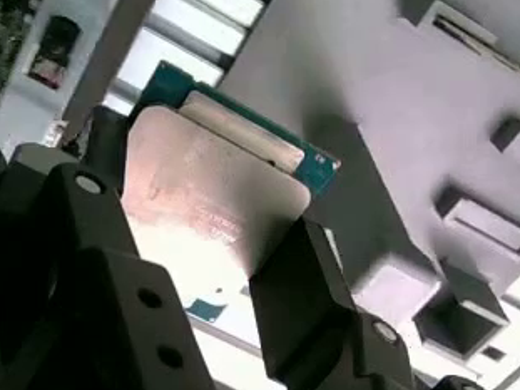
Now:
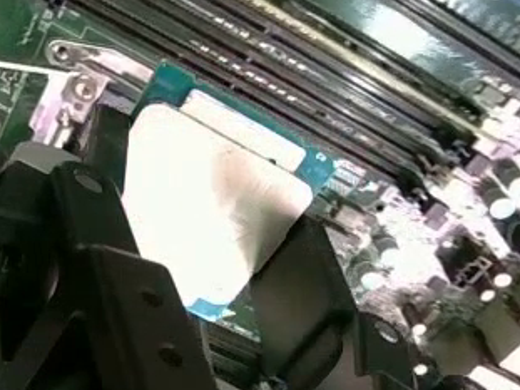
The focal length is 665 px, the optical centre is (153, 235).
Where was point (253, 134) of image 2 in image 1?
moved
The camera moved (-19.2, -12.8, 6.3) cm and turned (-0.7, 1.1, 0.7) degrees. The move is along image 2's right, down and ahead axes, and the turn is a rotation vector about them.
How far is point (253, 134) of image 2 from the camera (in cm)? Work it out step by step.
In image 1: it moved, so can't triangulate
Depth by eye: about 14.3 cm
